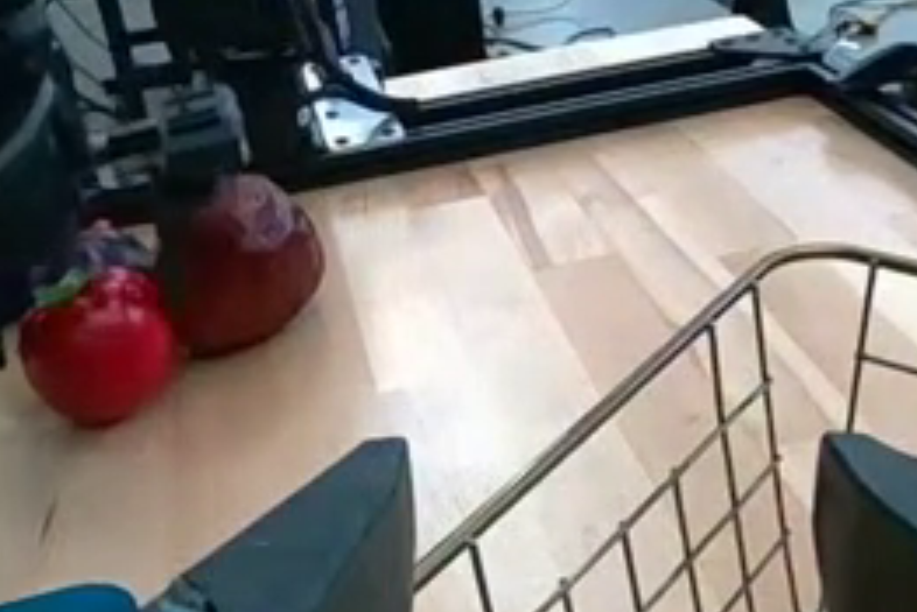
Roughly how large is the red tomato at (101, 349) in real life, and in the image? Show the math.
True size ≈ 6.5 cm
Endpoints: (28, 380), (167, 322)
Size in the image = √((167 - 28)² + (380 - 322)²) = 151 px
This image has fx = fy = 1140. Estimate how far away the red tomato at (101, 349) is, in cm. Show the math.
Depth = focal length · true size / size in the image = 1140 · 6.5 / 151 = 49.1 cm
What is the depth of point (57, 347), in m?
0.495
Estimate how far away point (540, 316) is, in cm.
56.1
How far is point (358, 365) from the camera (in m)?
0.540
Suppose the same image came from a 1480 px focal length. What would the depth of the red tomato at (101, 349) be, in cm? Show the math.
Depth = focal length · true size / size in the image = 1480 · 6.5 / 151 = 63.7 cm
